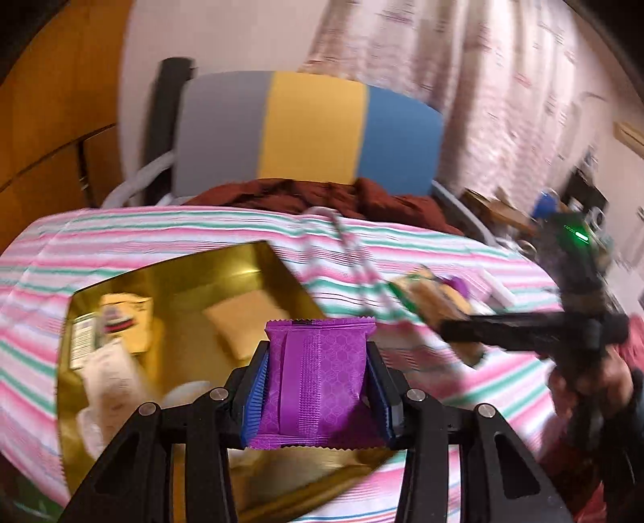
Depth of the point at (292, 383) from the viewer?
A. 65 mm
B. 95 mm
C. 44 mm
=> B
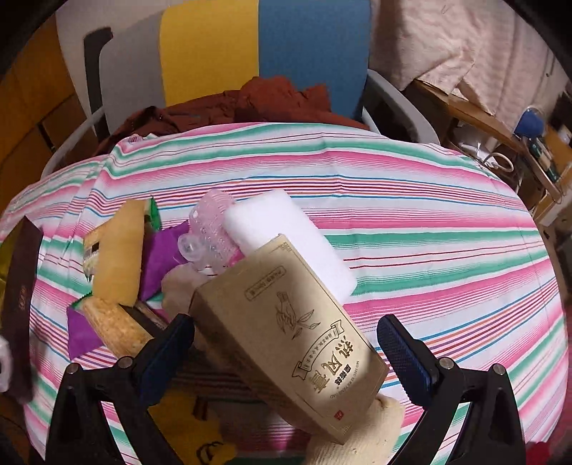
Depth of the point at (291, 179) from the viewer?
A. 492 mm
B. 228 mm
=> B
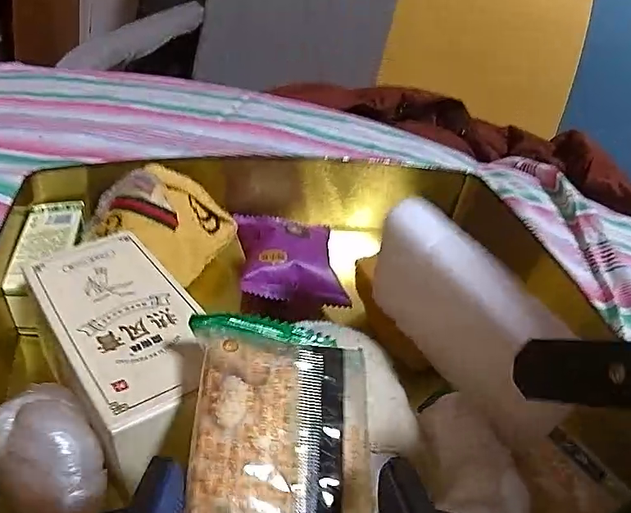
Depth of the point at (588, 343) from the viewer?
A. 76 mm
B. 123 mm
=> B
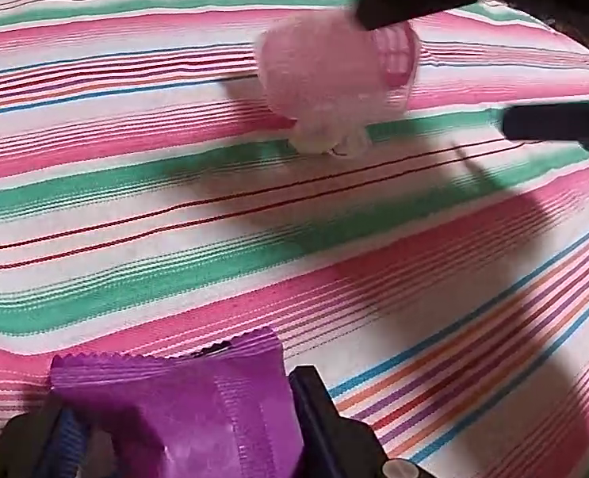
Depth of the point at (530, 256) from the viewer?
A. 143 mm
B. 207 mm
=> B
